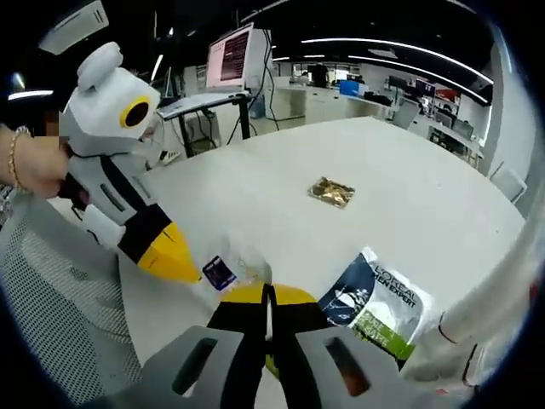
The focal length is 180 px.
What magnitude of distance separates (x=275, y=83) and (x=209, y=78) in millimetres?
3070

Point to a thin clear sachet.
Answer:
(228, 271)

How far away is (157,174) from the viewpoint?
36.8 centimetres

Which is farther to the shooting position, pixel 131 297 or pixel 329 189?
pixel 329 189

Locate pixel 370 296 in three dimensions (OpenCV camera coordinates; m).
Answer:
(0.097, 0.089, 0.138)

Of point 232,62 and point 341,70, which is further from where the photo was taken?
point 341,70

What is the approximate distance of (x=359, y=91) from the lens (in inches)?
79.33

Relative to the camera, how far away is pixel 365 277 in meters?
0.16

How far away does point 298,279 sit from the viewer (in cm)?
16.8

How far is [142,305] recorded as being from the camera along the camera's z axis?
0.14m

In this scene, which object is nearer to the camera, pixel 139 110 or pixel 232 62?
pixel 139 110

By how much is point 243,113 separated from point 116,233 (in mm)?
706

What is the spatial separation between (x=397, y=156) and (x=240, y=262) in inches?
19.40

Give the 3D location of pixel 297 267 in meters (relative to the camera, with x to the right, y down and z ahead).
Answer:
(0.029, 0.065, 0.179)

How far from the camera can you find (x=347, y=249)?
0.630ft

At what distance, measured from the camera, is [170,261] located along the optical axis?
0.10 meters

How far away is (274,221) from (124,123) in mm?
200

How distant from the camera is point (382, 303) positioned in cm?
12.9
